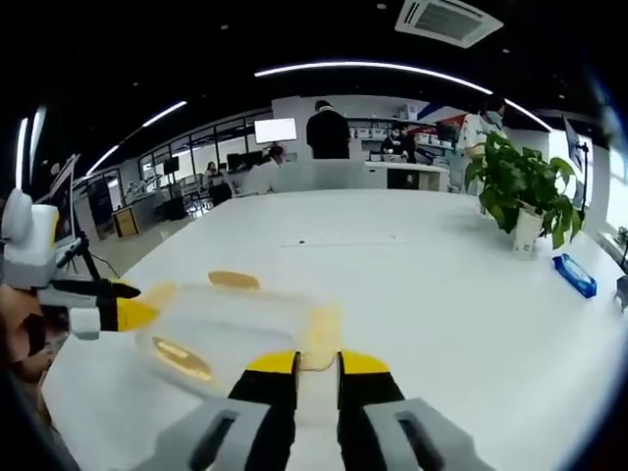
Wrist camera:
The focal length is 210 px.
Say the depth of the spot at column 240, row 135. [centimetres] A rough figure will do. 385 cm
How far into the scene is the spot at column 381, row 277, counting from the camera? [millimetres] 322 mm
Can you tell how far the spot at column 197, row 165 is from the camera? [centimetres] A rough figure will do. 400 cm
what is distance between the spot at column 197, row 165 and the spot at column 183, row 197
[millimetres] 1039 mm
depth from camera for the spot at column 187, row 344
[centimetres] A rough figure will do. 21 cm
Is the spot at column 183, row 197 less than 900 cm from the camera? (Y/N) Y
